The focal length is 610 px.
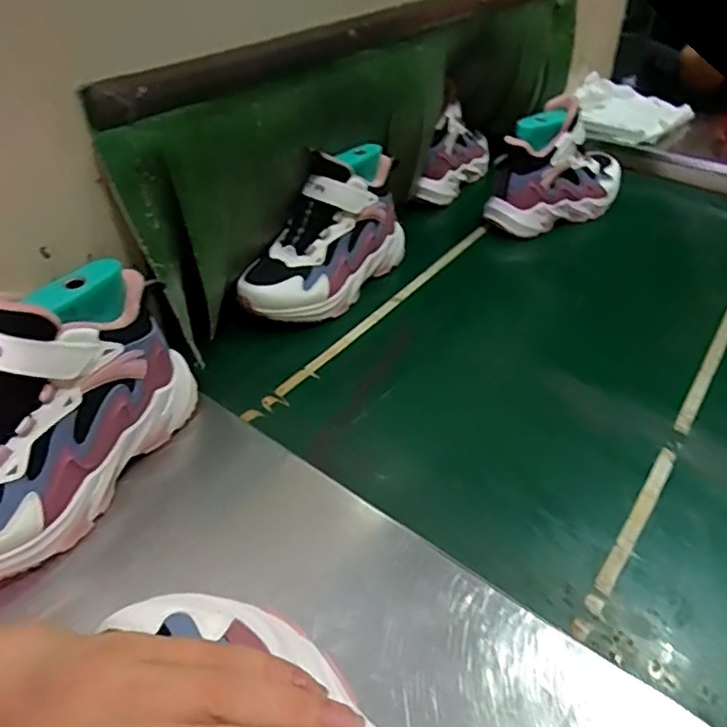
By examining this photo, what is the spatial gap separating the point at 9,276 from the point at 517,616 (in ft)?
1.348

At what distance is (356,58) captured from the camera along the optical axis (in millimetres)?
596

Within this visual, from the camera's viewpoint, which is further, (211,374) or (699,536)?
(211,374)

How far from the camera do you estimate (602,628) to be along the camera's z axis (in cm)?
39.6

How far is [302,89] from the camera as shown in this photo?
55.6cm

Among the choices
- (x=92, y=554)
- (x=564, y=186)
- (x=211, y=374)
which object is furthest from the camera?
(x=564, y=186)

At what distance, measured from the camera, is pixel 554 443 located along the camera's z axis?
2.334 feet

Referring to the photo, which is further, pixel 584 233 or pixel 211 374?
pixel 584 233

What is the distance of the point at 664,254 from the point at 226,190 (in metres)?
0.624

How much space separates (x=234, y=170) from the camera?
1.773 ft

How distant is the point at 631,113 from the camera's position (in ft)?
3.297

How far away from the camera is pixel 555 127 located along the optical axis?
2.428 feet

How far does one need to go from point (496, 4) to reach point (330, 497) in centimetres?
64.3

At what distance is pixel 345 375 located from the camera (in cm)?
59.8

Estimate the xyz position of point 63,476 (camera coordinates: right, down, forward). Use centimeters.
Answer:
(-19.9, 7.5, 40.5)

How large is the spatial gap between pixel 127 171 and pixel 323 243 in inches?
9.06

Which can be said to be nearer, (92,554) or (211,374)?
(92,554)

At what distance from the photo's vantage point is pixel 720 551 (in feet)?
1.454

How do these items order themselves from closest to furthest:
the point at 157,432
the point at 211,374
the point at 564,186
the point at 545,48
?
the point at 157,432
the point at 211,374
the point at 564,186
the point at 545,48

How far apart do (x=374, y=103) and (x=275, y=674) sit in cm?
57.5

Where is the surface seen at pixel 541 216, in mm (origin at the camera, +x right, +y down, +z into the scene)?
(229, -189, 784)

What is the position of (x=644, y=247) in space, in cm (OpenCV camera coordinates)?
(38.8, -16.1, 84.4)

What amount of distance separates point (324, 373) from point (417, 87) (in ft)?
1.124
